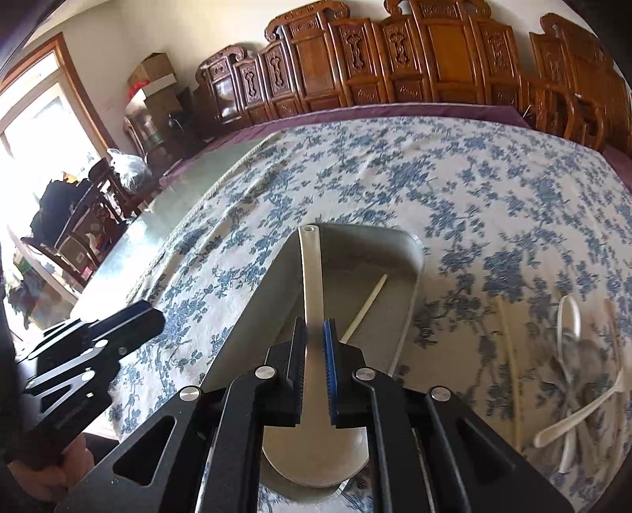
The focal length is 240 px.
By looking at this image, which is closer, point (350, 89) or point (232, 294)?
point (232, 294)

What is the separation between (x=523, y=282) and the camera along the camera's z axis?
172 millimetres

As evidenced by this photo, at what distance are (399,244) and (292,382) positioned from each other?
0.154 m

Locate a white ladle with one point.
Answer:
(311, 272)

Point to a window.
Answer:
[40, 130]

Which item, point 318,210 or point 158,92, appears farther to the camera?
point 158,92

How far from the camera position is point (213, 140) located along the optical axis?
153.4cm

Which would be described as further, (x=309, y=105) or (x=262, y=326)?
(x=309, y=105)

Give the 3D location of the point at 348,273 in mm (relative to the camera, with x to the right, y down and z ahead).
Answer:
(34, 7, 244)

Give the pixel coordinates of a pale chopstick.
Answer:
(514, 384)

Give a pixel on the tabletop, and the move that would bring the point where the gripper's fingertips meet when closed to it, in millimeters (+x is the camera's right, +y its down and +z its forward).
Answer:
(474,190), offset (217, -141, 139)

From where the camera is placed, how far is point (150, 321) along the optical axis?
0.127m

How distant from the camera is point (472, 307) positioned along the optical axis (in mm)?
180

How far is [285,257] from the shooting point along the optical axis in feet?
0.727

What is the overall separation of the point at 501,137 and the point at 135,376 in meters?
0.763

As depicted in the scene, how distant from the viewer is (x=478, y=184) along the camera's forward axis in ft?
0.890

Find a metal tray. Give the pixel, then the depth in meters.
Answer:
(411, 253), 0.192 meters

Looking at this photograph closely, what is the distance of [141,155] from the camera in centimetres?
136.0

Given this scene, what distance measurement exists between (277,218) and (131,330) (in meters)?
0.270

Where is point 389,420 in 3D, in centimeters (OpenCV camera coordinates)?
(2.1, 4.3, 5.7)

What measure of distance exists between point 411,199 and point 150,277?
450 millimetres

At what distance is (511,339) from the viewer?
148 millimetres
